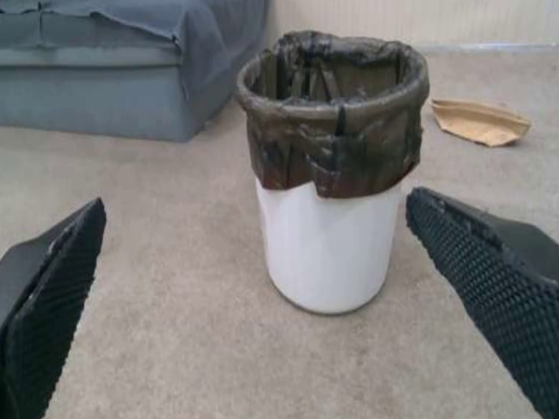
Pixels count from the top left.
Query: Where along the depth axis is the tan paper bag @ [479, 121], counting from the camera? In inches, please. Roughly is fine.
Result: About 34 in
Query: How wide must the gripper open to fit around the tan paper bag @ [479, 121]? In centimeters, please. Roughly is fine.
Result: About 9 cm
